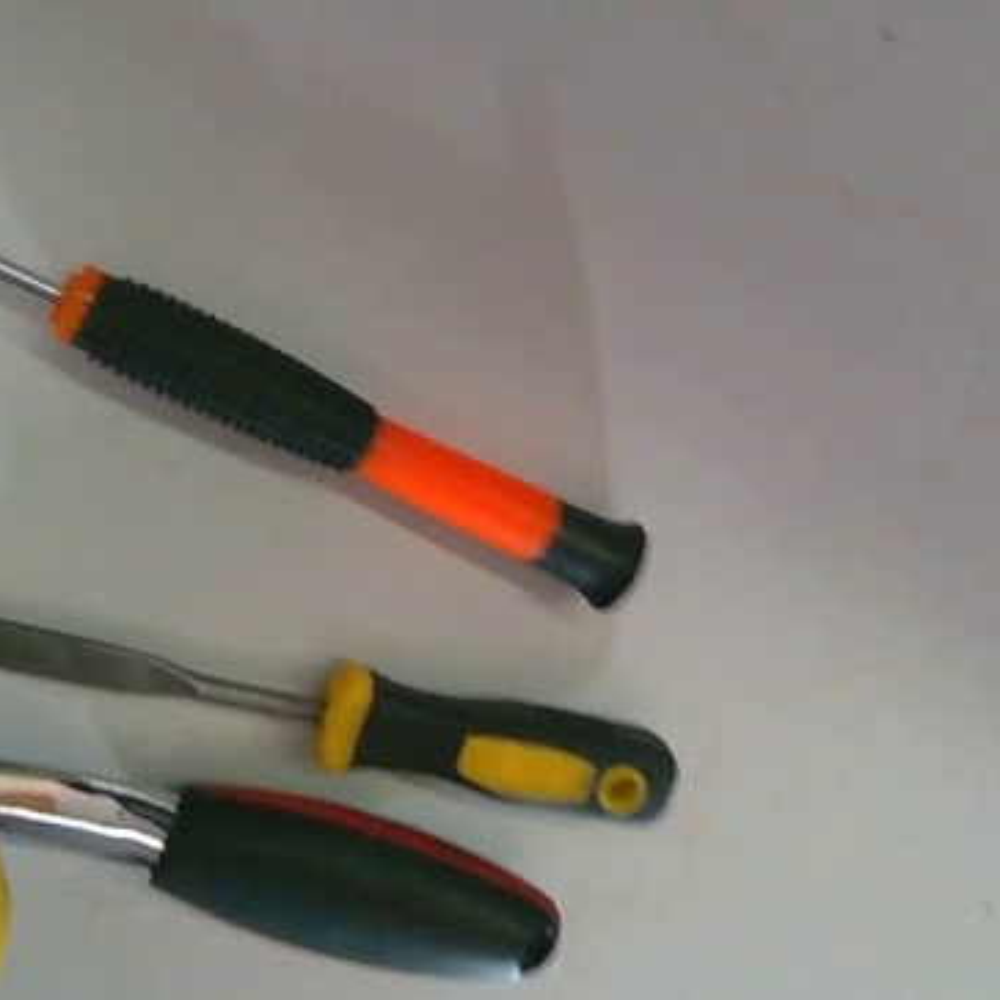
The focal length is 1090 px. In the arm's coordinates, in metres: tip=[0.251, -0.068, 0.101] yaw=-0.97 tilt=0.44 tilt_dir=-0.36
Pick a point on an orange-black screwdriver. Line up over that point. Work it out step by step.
Orange-black screwdriver: at (331, 420)
Where the gripper would land: (344, 581)
Offset right in the image ≈ -0.002 m
Offset up in the image ≈ 0.027 m
Image right, in the arm's axes = (cos(yaw), sin(yaw)) = (cos(-0.97), sin(-0.97)) = (0.565, -0.825)
Image up, in the arm's axes = (-sin(yaw), cos(yaw)) = (0.825, 0.565)
Move = offset right × image right + offset up × image up = -0.002 × (0.565, -0.825) + 0.027 × (0.825, 0.565) = (0.021, 0.017) m
Target = tip + move = (0.251, -0.068) + (0.021, 0.017) = (0.272, -0.051) m
Distance to move = √(0.021² + 0.017²) = 0.027 m
Lined up before the move (within 0.02 m)? 0.027 ≥ 0.02, so no
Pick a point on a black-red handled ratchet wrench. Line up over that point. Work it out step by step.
Black-red handled ratchet wrench: at (348, 880)
Where the gripper would land: (344, 581)
Offset right in the image ≈ -0.005 m
Offset up in the image ≈ -0.044 m
Image right, in the arm's axes = (cos(yaw), sin(yaw)) = (cos(-0.97), sin(-0.97)) = (0.565, -0.825)
Image up, in the arm's axes = (-sin(yaw), cos(yaw)) = (0.825, 0.565)
Move = offset right × image right + offset up × image up = -0.005 × (0.565, -0.825) + (-0.044) × (0.825, 0.565) = (-0.039, -0.021) m
Target = tip + move = (0.251, -0.068) + (-0.039, -0.021) = (0.212, -0.089) m
Distance to move = √((-0.039)² + (-0.021)²) = 0.044 m
Lined up before the move (within 0.02 m)? 0.044 ≥ 0.02, so no
